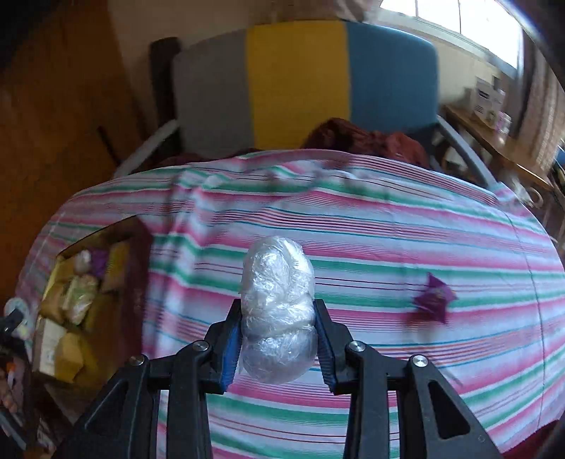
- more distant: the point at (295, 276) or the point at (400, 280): the point at (400, 280)
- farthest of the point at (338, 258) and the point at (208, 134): the point at (208, 134)
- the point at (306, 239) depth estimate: 293 millimeters
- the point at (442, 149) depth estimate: 850 millimeters
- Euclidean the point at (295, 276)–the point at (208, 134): 962 millimeters
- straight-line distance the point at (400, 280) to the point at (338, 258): 89 millimeters
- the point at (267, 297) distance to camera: 96 millimeters
